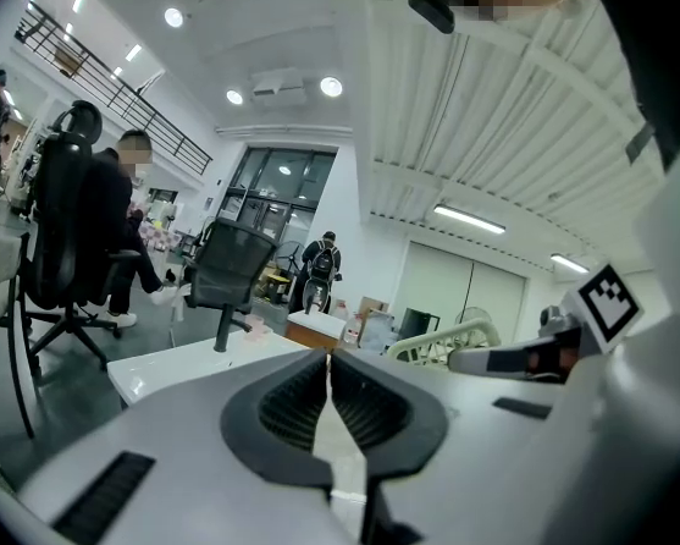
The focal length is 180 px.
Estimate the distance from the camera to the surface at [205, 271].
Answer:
About 3.3ft
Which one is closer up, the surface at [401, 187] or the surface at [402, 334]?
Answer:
The surface at [401, 187]
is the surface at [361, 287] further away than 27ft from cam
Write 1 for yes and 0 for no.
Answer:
0
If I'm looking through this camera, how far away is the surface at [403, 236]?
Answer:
About 13.8ft
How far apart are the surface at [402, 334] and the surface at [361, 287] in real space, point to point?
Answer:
About 4.3ft
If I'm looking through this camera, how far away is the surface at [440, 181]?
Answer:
About 7.3ft
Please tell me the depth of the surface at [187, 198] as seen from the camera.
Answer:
About 15.9ft
